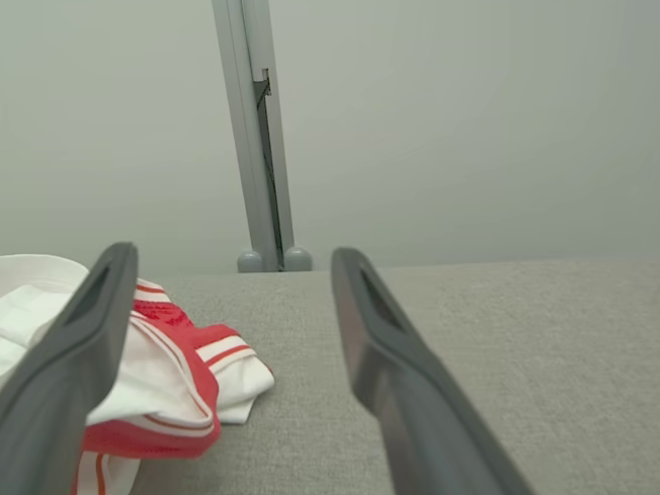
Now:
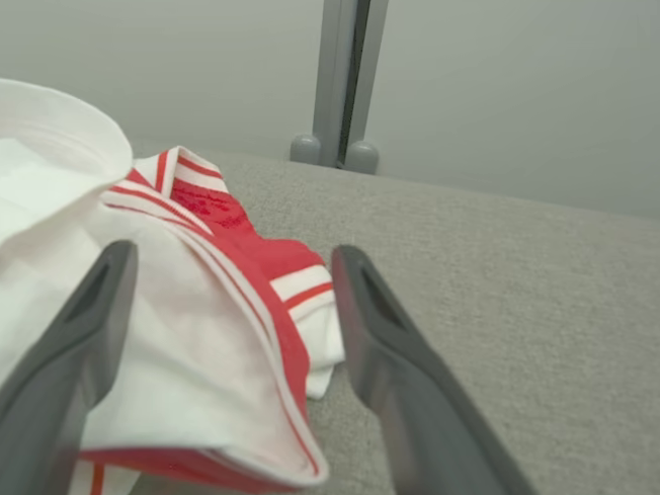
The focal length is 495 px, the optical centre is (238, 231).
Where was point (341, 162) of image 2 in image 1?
[281, 266]
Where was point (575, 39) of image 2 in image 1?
[427, 142]
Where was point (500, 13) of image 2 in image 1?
[367, 135]
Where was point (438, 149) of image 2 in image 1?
[354, 242]
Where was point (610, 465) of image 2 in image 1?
hidden
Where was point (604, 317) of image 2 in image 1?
[442, 334]
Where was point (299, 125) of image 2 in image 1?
[240, 244]
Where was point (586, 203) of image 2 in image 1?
[483, 262]
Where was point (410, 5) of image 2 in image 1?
[300, 141]
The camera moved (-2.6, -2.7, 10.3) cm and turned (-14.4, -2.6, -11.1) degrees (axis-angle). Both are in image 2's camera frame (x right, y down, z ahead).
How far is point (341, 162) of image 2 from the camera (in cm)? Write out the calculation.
Same point in image 1: (281, 266)
Lens distortion: small
Corrected for the turn = (281, 266) rotated by (14.4, 2.6, 11.1) degrees = (309, 151)
Parallax in x = 309 − 341 = -32 px
Pixels from centre = 309 − 238 = 71 px
Depth = (focal length × move right − pixels from centre × move ahead) / parallax = (495 × (-2.6) − 71 × 10.3) / (-32) = (-1287 − 731.3) / (-32) = -2018.3 / (-32) = 63.1 cm
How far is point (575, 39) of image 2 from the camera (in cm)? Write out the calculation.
Same point in image 1: (427, 142)
Lens distortion: too large to triangulate
Depth by eye ≈ 46.4 cm
